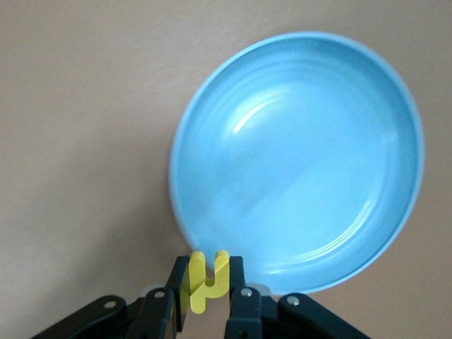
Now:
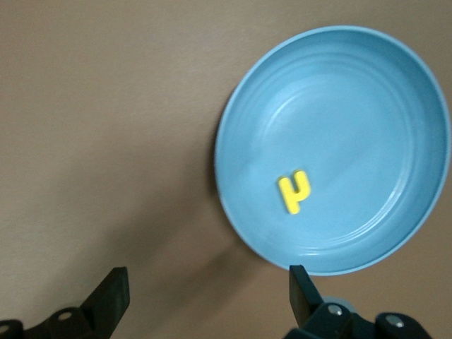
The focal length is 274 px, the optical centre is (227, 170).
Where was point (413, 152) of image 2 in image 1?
[385, 159]
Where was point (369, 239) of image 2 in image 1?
[345, 250]
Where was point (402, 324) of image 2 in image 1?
on the gripper
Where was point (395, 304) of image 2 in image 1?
[376, 312]
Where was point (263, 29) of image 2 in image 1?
[220, 38]
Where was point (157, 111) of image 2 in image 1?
[111, 130]
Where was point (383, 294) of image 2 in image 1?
[363, 303]
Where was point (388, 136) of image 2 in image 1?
[358, 143]
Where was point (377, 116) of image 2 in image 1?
[346, 123]
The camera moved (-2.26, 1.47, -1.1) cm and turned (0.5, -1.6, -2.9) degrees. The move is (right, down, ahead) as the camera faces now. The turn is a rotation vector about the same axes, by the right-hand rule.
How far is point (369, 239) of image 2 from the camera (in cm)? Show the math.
In image 1: (345, 250)
Lens distortion: small
Without the rotation = (345, 250) rotated by (-0.5, 1.6, 2.9) degrees = (350, 260)
Parallax in y = 260 - 239 = 21 px
Pixels from centre = 260 - 170 = 90 px
Depth = (focal length * move down - pixels from centre * move ahead) / parallax = (274 * 1.47 - 90 * (-1.1)) / 21 = (402.78 - (-99)) / 21 = 501.78 / 21 = 23.9 cm
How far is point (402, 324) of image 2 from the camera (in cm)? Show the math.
In image 1: it moves with the camera, so can't triangulate
Depth ~ 9.2 cm
